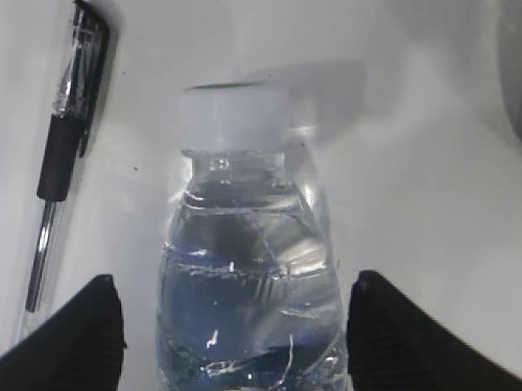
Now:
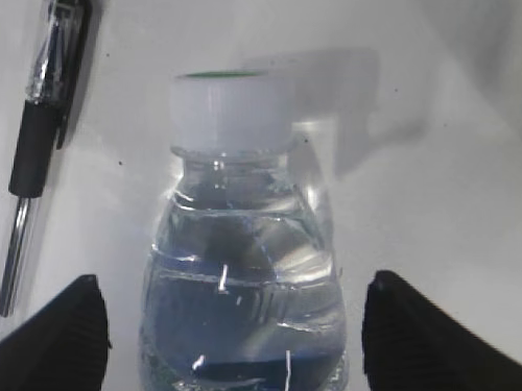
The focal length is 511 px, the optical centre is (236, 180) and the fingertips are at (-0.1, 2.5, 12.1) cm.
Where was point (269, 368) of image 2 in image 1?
[273, 350]
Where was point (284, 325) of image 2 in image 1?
[287, 313]
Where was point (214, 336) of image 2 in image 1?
[223, 323]
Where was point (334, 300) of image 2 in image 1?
[332, 291]
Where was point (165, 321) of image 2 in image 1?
[180, 311]
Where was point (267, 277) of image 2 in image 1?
[270, 269]
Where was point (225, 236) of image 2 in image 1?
[232, 232]
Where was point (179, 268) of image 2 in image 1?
[190, 262]
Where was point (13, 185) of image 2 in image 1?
[40, 189]
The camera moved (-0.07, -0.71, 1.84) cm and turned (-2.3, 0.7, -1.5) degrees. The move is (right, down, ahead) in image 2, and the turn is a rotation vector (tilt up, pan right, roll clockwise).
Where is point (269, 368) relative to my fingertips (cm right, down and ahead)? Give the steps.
Same point in image 1: (273, 350)
Lens distortion: small
Without the rotation = (273, 350) rotated by (2.3, -0.7, 1.5) degrees = (262, 328)
Parallax in y = 328 - 368 = -40 px
Pixels from centre = 328 - 180 = 148 px
Depth = (focal length × move down - pixels from centre × move ahead) / parallax = (511 × (-0.71) - 148 × 1.84) / (-40) = (-362.81 - 272.32) / (-40) = -635.13 / (-40) = 15.9 cm
Right of the camera = (x - centre x) × depth / focal length = (269 - 236) × 15.9 / 511 = 1.0 cm
Down from the camera = (y - centre y) × depth / focal length = (368 - 180) × 15.9 / 511 = 5.8 cm
From the fingertips = (right, down, depth) - fingertips = (1.0, 5.8, 15.9) - (-0.1, 2.5, 12.1) = (1.1, 3.3, 3.8) cm
Between the fingers? no
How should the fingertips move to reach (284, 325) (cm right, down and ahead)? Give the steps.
Same point in image 1: (287, 313)
Lens distortion: small
Without the rotation = (287, 313) rotated by (2.3, -0.7, 1.5) degrees = (277, 292)
Parallax in y = 292 - 325 = -33 px
Pixels from centre = 292 - 180 = 112 px
Depth = (focal length × move down - pixels from centre × move ahead) / parallax = (511 × (-0.71) - 112 × 1.84) / (-33) = (-362.81 - 206.08) / (-33) = -568.89 / (-33) = 17.2 cm
Right of the camera = (x - centre x) × depth / focal length = (284 - 236) × 17.2 / 511 = 1.6 cm
Down from the camera = (y - centre y) × depth / focal length = (325 - 180) × 17.2 / 511 = 4.9 cm
From the fingertips = (right, down, depth) - fingertips = (1.6, 4.9, 17.2) - (-0.1, 2.5, 12.1) = (1.7, 2.4, 5.1) cm
Between the fingers? no
